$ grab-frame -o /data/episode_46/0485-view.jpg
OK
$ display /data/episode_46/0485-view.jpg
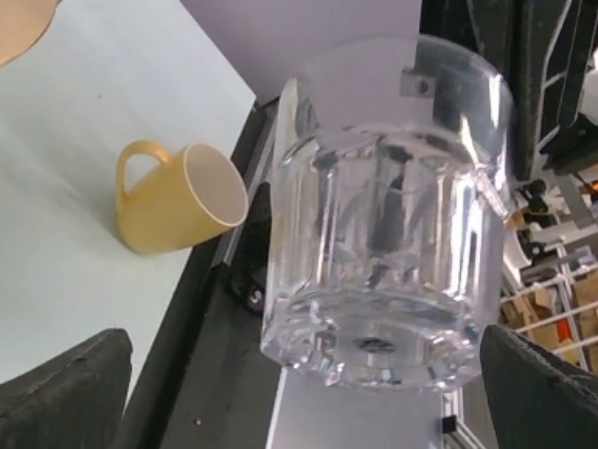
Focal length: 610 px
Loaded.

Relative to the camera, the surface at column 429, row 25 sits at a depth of 268 mm.
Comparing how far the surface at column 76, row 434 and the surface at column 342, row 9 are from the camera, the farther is the surface at column 342, row 9.
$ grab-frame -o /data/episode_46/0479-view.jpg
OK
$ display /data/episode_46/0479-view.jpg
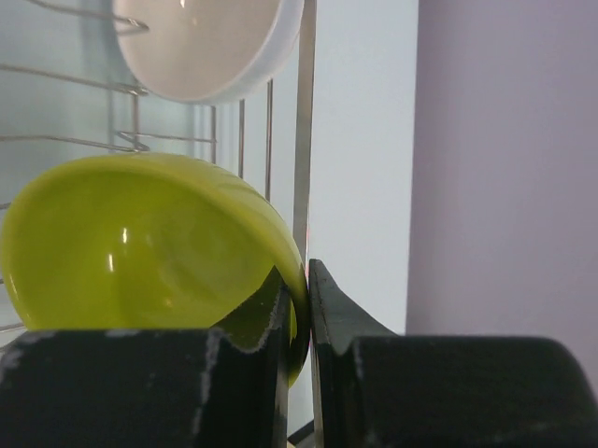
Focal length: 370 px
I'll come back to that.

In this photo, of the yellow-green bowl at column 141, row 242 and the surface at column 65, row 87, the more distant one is the surface at column 65, row 87.
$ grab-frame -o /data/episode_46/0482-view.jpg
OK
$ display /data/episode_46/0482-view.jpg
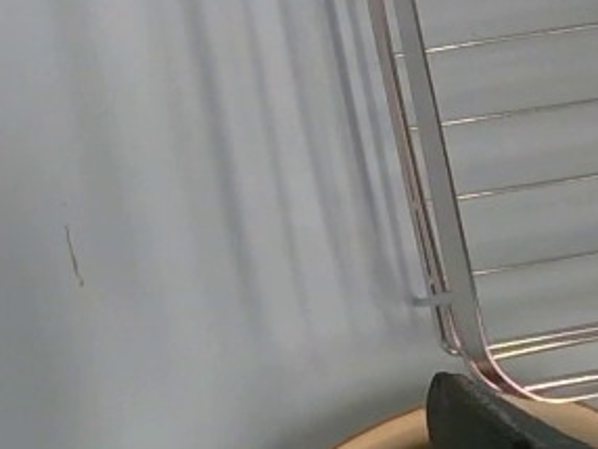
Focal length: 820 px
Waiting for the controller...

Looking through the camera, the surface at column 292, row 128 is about 342 mm away.
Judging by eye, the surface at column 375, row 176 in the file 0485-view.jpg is 162 mm from the camera.
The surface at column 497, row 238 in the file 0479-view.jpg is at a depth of 529 mm.
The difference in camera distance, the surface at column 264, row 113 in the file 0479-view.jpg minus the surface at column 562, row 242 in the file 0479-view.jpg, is -124 mm.
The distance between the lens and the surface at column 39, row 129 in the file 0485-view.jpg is 525 mm.
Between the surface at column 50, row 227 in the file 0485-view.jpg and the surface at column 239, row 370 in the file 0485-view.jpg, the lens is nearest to the surface at column 50, row 227 in the file 0485-view.jpg.
